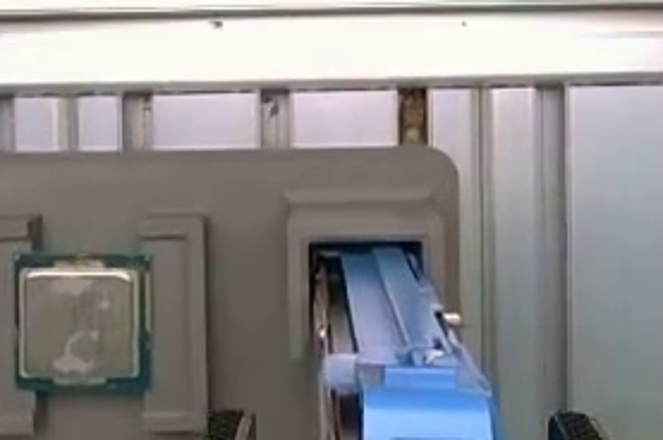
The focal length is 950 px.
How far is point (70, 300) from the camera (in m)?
0.255
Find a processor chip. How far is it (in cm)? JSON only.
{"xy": [84, 307], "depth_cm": 25.5}
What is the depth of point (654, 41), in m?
0.276
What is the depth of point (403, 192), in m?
0.266
